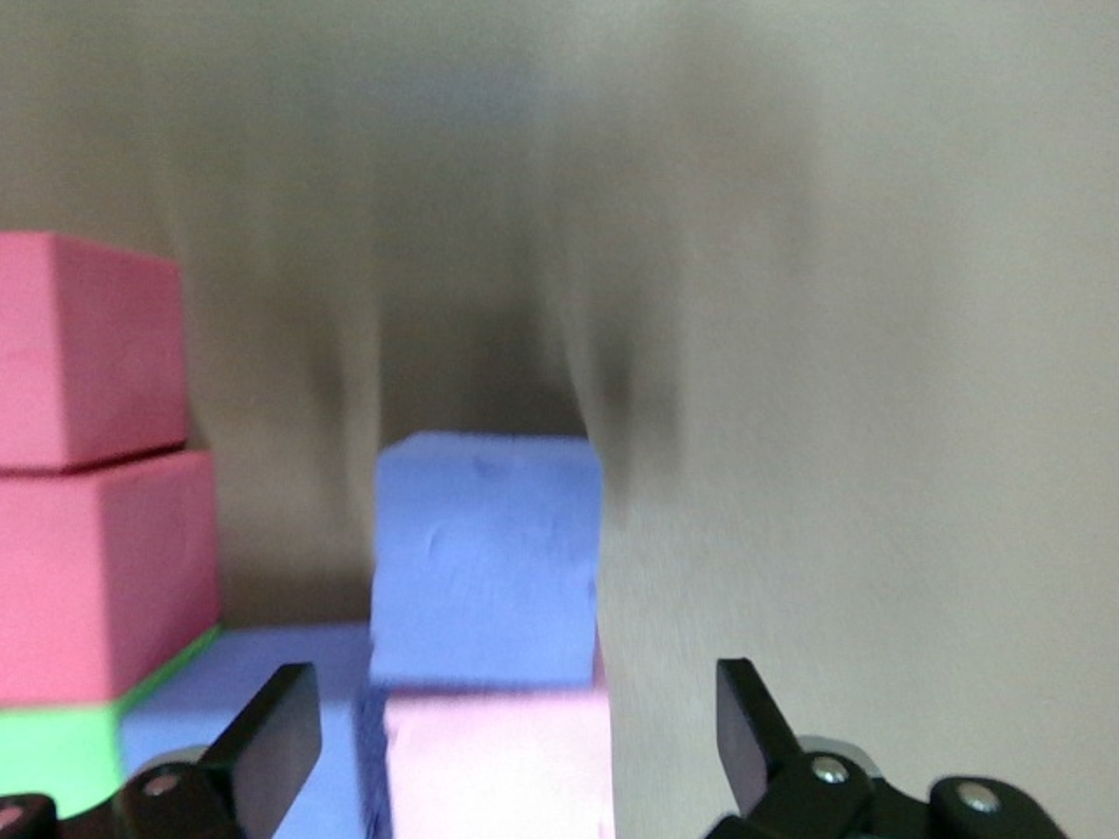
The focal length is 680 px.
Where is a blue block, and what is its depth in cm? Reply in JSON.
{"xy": [486, 520], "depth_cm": 16.5}
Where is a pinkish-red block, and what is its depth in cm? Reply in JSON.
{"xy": [91, 313], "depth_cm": 18.0}
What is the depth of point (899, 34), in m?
0.225
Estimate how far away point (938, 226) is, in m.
0.230
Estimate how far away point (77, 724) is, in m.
0.175
